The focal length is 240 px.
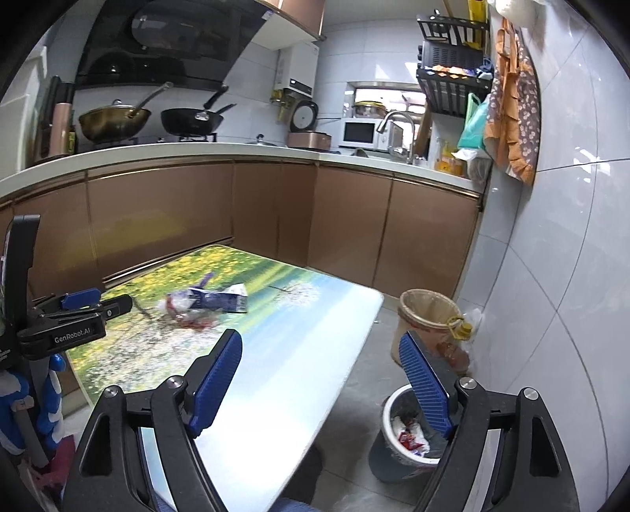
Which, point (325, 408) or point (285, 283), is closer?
point (325, 408)

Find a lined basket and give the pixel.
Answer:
[427, 315]

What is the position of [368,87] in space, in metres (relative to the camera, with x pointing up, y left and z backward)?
(1.511, -0.399, -1.576)

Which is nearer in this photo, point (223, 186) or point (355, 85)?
point (223, 186)

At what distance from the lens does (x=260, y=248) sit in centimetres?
115.4

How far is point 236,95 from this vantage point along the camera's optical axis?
123.4cm

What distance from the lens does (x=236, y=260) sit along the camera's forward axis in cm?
68.6

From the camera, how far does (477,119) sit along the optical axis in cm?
68.6

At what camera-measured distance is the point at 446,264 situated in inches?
43.86

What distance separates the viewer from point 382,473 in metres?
0.489

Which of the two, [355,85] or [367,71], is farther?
[355,85]

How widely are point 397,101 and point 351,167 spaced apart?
98.7 centimetres

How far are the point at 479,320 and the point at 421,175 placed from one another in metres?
0.719

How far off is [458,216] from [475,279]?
316 millimetres

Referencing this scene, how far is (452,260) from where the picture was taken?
3.581 feet

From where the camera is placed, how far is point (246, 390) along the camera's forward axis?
0.302 metres

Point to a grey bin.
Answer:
(402,441)

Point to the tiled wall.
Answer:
(551, 295)

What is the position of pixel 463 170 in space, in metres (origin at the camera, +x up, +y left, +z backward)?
(0.652, -0.946, -1.313)

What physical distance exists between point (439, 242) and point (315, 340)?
0.942 metres
